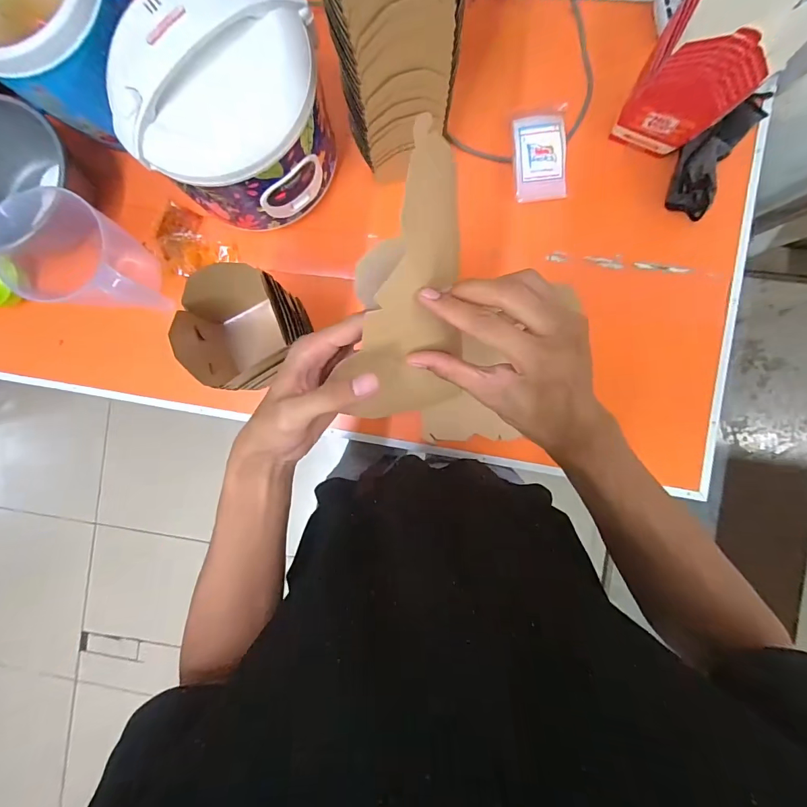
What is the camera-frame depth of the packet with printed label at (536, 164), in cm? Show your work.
Edges: (539, 114), (541, 201)
Actual size across the view ≈ 13.4 cm
Apparent size = √((541 − 539)² + (201 − 114)²) = 87 px
Focal length ≈ 410 px
Depth = focal length × actual size ÷ apparent size = 410 × 13.4 ÷ 87 = 63.1 cm
